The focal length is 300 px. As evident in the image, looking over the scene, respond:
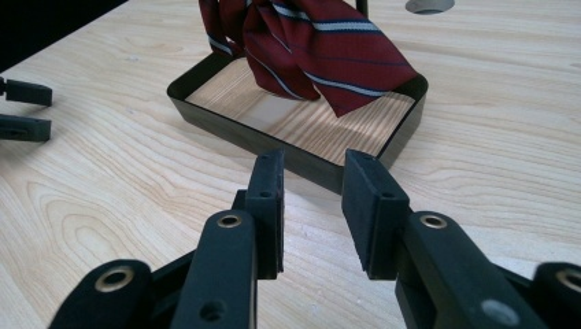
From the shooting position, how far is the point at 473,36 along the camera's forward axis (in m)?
0.269

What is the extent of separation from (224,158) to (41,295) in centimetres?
14.4

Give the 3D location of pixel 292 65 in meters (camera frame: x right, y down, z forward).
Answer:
(0.002, -0.068, 0.205)

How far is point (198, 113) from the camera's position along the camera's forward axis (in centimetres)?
23.9

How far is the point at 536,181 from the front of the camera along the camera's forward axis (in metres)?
0.168

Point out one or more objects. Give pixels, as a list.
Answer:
- dark red striped tie [322, 47]

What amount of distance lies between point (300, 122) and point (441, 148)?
9.9 centimetres

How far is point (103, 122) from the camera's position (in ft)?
1.006

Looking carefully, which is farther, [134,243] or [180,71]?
[180,71]

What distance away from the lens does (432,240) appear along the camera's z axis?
0.209 feet

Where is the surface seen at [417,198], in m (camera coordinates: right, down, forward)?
(0.076, 0.020, 0.176)

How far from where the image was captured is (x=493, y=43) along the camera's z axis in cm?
25.7

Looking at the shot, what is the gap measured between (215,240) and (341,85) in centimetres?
14.7

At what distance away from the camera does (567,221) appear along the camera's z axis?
0.497 ft

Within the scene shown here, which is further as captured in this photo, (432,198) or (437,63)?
(437,63)

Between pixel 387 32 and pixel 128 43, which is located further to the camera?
pixel 128 43

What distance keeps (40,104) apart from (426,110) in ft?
1.373

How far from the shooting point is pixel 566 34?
244mm
